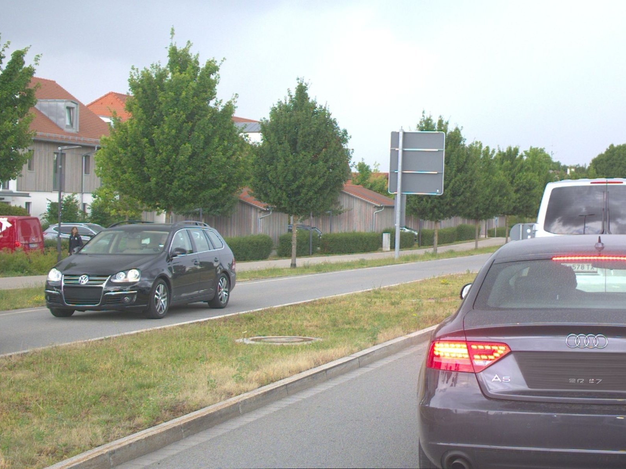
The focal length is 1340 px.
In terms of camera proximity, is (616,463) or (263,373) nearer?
(616,463)

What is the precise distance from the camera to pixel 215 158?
1506 inches

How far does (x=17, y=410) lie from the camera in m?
9.91

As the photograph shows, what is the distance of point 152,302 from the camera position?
64.1 ft

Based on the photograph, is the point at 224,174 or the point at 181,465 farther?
the point at 224,174

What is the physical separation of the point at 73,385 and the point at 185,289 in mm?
9275

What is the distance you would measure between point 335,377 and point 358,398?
3.11 feet

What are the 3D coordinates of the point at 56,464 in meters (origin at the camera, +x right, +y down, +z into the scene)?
(-1.49, 1.34, 7.85)

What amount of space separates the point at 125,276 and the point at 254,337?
3.92 m

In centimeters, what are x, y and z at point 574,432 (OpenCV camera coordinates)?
(117, 88, 599)

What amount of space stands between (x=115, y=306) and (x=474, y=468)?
543 inches

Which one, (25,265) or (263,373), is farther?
(25,265)

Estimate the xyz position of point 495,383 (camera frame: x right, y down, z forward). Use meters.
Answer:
(0.84, 0.68, 6.16)

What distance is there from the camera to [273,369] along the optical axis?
1225 centimetres

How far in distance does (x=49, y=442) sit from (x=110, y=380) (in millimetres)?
3440

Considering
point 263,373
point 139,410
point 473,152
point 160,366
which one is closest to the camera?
point 139,410

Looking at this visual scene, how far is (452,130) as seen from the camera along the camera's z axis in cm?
7254

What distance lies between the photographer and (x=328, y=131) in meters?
49.9

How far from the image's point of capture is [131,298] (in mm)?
19560

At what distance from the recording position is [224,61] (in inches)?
1563

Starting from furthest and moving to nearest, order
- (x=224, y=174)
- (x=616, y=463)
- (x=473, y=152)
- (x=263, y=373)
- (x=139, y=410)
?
(x=473, y=152), (x=224, y=174), (x=263, y=373), (x=139, y=410), (x=616, y=463)

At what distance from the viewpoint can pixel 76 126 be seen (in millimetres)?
78039

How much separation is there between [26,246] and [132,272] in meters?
24.8
